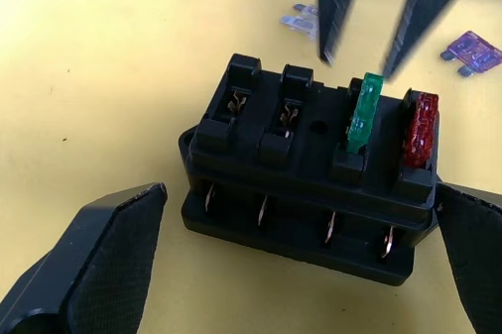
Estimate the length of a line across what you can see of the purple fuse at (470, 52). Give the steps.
Actual span: about 1.8 cm
Opposite edges: (456, 40), (489, 69)
Span in the image = sqrt((489 - 456)^2 + (69 - 40)^2) = 44 px
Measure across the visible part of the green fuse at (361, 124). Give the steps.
Actual span: about 2.1 cm
Opposite edges: (353, 153), (375, 74)
Span in the image = sqrt((375 - 353)^2 + (153 - 74)^2) = 82 px
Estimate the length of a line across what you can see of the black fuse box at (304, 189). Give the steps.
Actual span: about 4.8 cm
Opposite edges: (287, 256), (332, 88)
Span in the image = sqrt((332 - 287)^2 + (256 - 88)^2) = 174 px
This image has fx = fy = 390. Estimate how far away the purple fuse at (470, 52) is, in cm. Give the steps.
Depth = focal length * actual span / span in the image = 390 * 1.8 / 44 = 16.0 cm
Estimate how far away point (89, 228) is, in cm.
6.9
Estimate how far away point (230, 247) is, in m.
0.115
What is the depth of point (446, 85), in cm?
15.0
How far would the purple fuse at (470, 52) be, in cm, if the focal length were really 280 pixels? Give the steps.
Depth = focal length * actual span / span in the image = 280 * 1.8 / 44 = 11.5 cm
